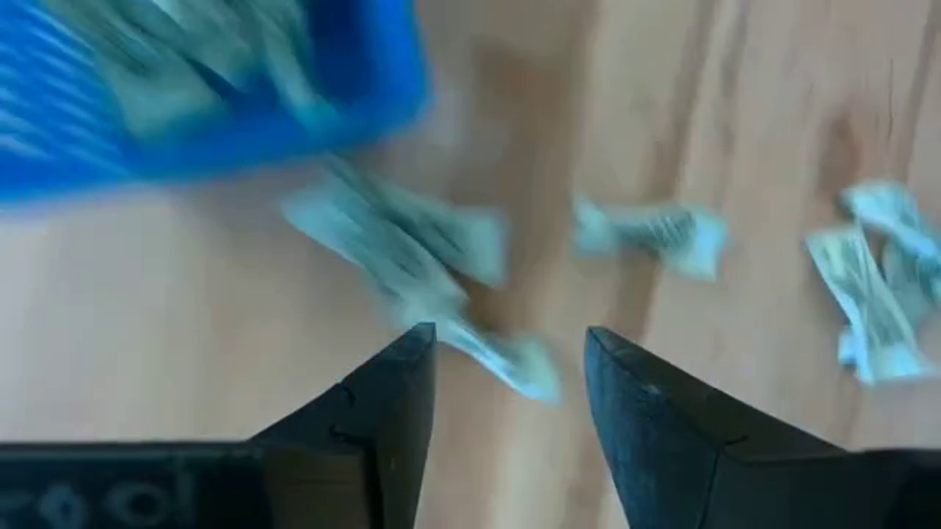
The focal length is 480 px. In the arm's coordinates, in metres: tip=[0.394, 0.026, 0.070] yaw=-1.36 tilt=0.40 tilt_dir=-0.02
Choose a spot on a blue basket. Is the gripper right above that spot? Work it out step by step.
Blue basket: at (69, 153)
Where the gripper would land: (486, 329)
Error right in the image ≈ -0.123 m
Error up in the image ≈ 0.054 m
Image right, in the arm's axes = (cos(yaw), sin(yaw)) = (cos(-1.36), sin(-1.36)) = (0.209, -0.978)
Image up, in the arm's axes = (-sin(yaw), cos(yaw)) = (0.978, 0.209)
Move = error right · image right + error up · image up = -0.123 · (0.209, -0.978) + 0.054 · (0.978, 0.209) = (0.027, 0.132) m
New position = tip + move = (0.394, 0.026) + (0.027, 0.132) = (0.421, 0.158) m
Length of the move = √(0.027² + 0.132²) = 0.135 m
Lined up (within 0.02 m)? 0.135 ≥ 0.02, so no
